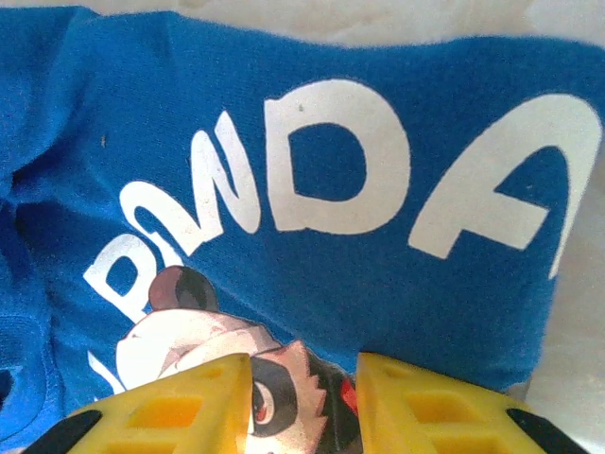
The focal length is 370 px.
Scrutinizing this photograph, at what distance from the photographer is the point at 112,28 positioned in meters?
0.096

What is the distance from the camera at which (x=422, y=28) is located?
0.238ft

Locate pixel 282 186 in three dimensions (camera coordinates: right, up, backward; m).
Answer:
(-0.004, 0.010, -0.081)

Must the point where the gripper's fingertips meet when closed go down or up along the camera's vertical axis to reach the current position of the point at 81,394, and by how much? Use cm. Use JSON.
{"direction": "down", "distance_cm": 3.1}

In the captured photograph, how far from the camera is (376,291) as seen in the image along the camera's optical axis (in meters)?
0.080

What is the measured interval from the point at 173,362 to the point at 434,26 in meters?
0.112

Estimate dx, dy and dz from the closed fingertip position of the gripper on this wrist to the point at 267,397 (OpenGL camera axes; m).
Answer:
(-0.010, -0.009, -0.004)

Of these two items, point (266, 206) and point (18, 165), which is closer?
point (266, 206)

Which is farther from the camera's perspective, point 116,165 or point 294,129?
point 116,165

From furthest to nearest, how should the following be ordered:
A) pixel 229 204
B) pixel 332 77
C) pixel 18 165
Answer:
pixel 18 165 > pixel 229 204 > pixel 332 77

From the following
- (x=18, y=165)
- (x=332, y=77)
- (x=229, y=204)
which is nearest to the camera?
(x=332, y=77)

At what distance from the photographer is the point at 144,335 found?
0.120 meters

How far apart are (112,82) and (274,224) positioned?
61 millimetres

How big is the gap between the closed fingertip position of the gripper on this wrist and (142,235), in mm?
61

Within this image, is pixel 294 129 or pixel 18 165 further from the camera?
pixel 18 165

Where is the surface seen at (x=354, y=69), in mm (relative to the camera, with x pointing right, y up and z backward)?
(9, 29, -68)

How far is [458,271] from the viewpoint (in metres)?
0.071

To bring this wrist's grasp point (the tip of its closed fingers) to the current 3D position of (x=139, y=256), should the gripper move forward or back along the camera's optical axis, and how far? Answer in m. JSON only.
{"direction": "forward", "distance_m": 0.019}

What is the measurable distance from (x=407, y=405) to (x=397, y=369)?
0.52 inches

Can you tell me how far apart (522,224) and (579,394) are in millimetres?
42

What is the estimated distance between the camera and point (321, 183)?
76mm

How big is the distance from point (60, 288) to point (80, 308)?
1.0cm

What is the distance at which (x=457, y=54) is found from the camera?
62 millimetres

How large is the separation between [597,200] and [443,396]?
45 millimetres

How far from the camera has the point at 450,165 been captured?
6.6cm

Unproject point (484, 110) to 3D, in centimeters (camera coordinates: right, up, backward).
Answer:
(3.1, 2.1, -6.3)

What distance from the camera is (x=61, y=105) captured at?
0.106 metres
